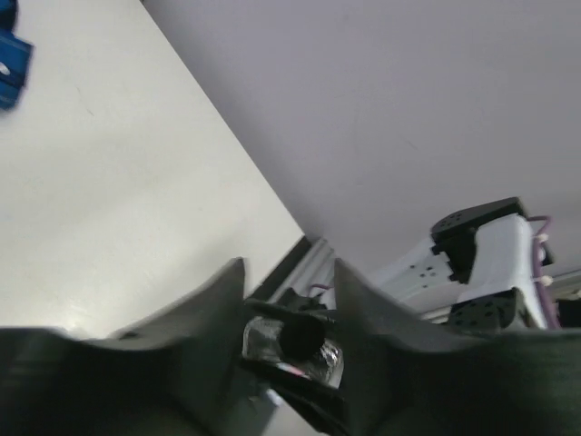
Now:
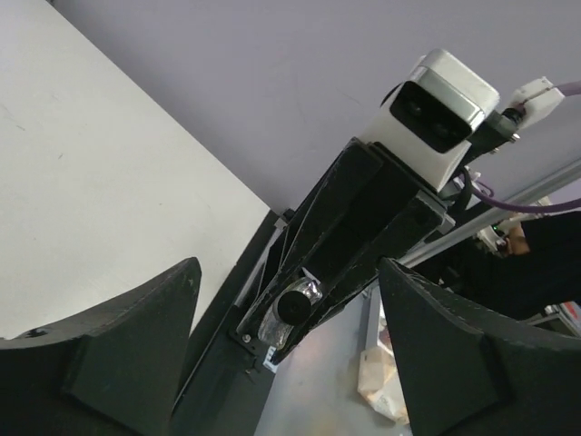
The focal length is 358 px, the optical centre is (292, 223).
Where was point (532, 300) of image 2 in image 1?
hidden
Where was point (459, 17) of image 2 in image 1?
[538, 85]
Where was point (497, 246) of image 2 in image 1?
hidden
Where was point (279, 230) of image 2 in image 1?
[308, 257]
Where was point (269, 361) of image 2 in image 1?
[273, 391]
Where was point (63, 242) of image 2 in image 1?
[103, 228]
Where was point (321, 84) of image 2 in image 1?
[382, 124]
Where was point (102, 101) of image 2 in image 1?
[167, 100]
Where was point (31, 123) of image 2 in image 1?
[100, 110]
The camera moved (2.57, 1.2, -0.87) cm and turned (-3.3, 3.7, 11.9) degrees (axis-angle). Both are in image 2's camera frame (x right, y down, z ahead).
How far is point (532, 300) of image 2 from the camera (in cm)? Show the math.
Same point in image 1: hidden, so can't triangulate
Depth by eye ≈ 172.8 cm
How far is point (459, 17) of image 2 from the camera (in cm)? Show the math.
Same point in image 1: (538, 85)
Lens distortion: small
Without the rotation = (538, 85) rotated by (3.3, -3.7, -11.9) degrees = (477, 21)
Shift in x = 477 - 459 = 18 px
Pixels from centre = 477 - 292 = 185 px
Depth = (focal length × move right - pixels from centre × move ahead) / shift = (358 × 2.57 - 185 × (-0.87)) / 18 = (920.06 - (-160.95)) / 18 = 1081.01 / 18 = 60.1 cm
